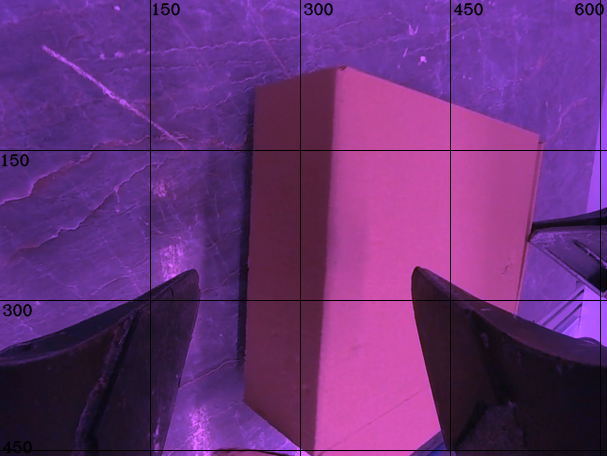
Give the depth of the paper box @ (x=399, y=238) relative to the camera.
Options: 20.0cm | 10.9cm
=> 20.0cm
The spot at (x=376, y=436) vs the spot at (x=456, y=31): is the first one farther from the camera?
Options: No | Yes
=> No
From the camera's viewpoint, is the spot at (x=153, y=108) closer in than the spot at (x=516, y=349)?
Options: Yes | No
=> No
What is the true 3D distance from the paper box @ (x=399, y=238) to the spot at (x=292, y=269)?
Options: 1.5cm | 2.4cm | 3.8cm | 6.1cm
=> 6.1cm
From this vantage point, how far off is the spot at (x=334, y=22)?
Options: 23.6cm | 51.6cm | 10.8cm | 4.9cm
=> 23.6cm
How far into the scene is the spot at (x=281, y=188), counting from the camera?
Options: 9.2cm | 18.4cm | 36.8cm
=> 18.4cm
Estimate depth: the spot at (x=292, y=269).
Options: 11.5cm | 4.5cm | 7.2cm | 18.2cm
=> 18.2cm
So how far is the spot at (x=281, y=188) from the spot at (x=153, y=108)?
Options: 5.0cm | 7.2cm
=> 7.2cm
